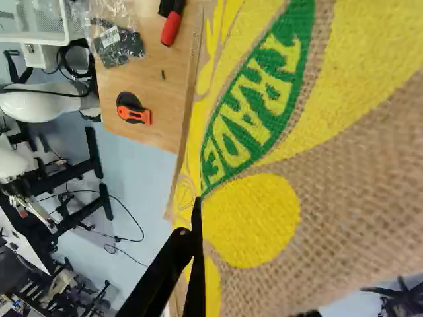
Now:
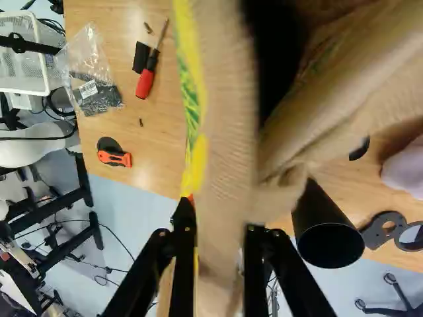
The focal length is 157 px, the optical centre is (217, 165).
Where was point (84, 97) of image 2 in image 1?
[105, 46]
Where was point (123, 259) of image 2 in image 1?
[132, 229]
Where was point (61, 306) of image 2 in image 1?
[72, 272]
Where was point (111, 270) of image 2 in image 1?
[120, 239]
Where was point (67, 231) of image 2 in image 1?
[78, 201]
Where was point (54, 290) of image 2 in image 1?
[65, 258]
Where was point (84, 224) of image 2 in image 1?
[94, 195]
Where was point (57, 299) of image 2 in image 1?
[67, 265]
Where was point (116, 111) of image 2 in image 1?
[138, 63]
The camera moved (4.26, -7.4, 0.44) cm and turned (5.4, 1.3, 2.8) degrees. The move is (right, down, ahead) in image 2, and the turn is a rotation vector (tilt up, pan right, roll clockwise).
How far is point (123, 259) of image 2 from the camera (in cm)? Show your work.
In image 1: (132, 229)
Lens distortion: small
Corrected for the turn = (132, 229) rotated by (-5.4, -1.3, -2.8) degrees = (127, 252)
Disparity in y = 252 - 259 = -7 px, too small to triangulate
Depth by eye: about 188.2 cm
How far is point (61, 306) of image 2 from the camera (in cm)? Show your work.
In image 1: (72, 272)
Lens distortion: too large to triangulate
Depth by eye: about 303.3 cm
